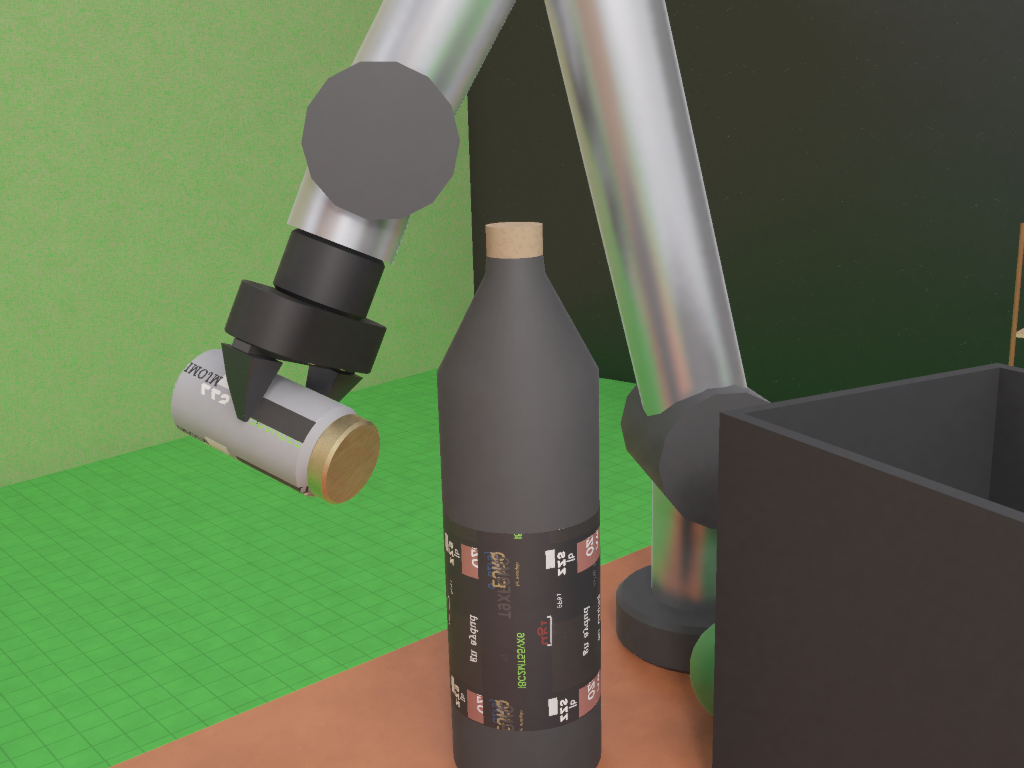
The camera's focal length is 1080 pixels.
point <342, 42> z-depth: 374.9 cm
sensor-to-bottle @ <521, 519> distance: 56.3 cm
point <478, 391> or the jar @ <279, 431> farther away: the jar @ <279, 431>
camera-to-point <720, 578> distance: 56.1 cm
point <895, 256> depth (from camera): 329.0 cm
